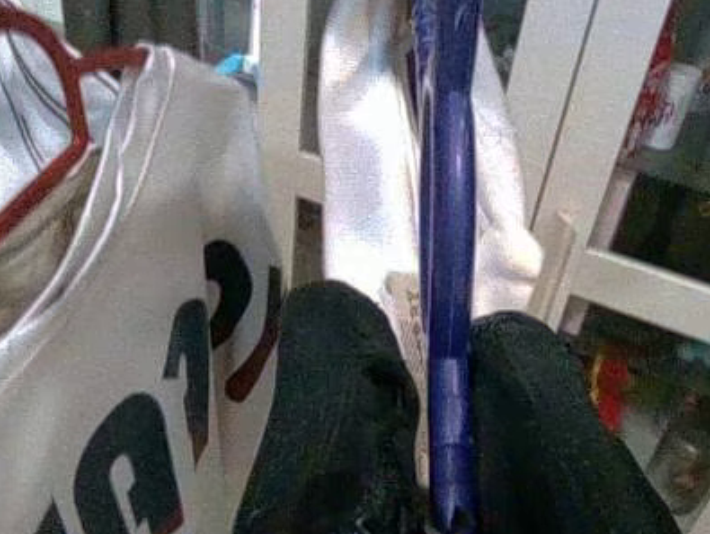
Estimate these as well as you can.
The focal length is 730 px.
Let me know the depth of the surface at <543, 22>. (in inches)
25.8 in
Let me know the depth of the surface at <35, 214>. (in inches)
9.6 in
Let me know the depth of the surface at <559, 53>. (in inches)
26.2 in
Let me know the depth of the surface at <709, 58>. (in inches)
25.5 in
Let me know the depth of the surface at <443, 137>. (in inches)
4.0 in
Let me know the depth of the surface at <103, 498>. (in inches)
11.4 in
